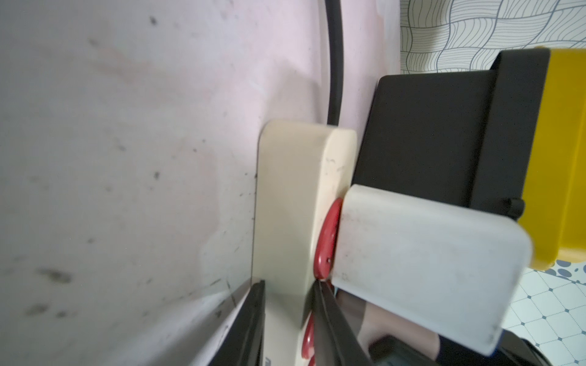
**Question:** Could you work out the distance between the surface at column 269, row 232 and the surface at column 474, row 142? Report lengths in centimetres.
**Answer:** Close to 20.2 centimeters.

**Question:** Seen from the camera, which is farther off, the surface at column 182, row 260 or the surface at column 401, row 302?
**Answer:** The surface at column 401, row 302 is the more distant one.

**Question:** The surface at column 474, row 142 closer than 10 centimeters to the lens? Return a boolean.
**Answer:** false

**Question:** How far back from the lens is the surface at column 459, row 194? Report lengths in centimetres.
**Answer:** I'd say 18.0 centimeters.

